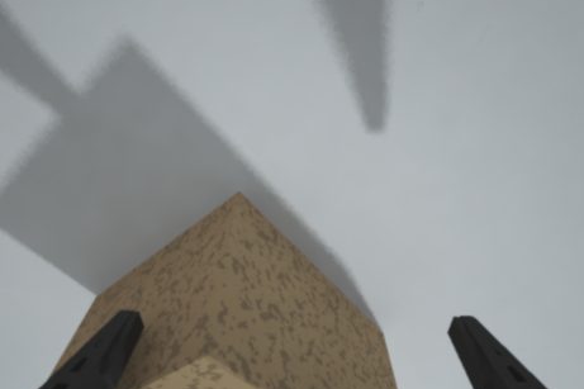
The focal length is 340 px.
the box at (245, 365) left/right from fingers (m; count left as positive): +0.014
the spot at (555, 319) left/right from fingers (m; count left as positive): -0.159
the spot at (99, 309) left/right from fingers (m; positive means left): +0.100
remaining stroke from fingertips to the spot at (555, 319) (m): 0.068
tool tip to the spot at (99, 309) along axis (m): 0.042
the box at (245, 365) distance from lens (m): 0.098
